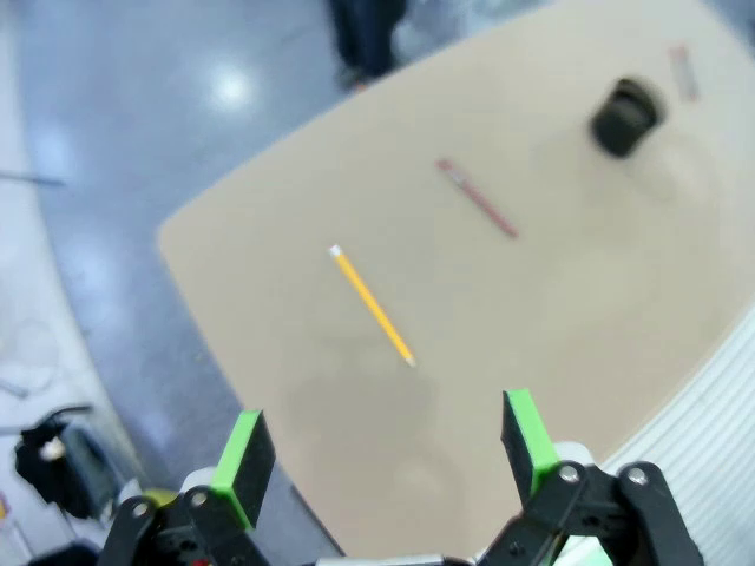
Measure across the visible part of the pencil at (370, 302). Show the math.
Physical size ≈ 17.7 cm
Endpoints: (333, 247), (414, 366)
Size in pixels = √((414 - 333)² + (366 - 247)²) = 144 px
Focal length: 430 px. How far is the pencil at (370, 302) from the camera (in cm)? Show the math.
Depth = focal length · physical size / size in pixels = 430 · 17.7 / 144 = 52.9 cm
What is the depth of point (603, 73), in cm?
56.7
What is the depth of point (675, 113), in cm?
55.1
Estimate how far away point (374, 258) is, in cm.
53.1
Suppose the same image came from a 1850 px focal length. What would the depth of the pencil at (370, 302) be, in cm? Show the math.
Depth = focal length · physical size / size in pixels = 1850 · 17.7 / 144 = 227.4 cm
